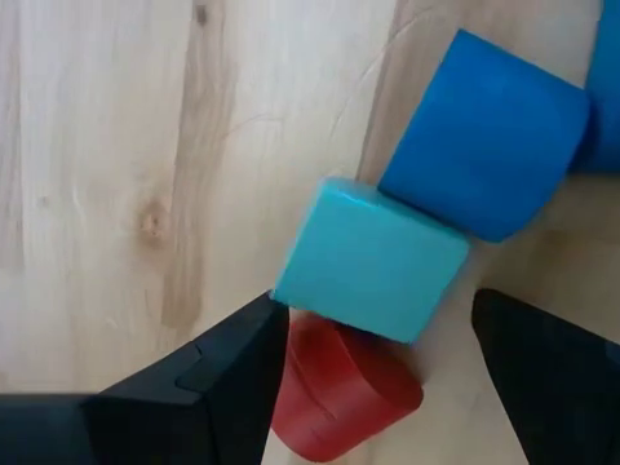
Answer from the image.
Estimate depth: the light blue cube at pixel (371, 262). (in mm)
Approximately 83 mm.

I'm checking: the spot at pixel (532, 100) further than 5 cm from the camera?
Yes

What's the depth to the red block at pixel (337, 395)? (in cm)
It's 9.1 cm away.

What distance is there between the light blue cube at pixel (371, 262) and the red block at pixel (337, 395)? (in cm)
Close to 3.2 cm.

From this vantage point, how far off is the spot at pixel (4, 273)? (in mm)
Roughly 129 mm from the viewpoint.

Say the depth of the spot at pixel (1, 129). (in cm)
It's 11.6 cm away.

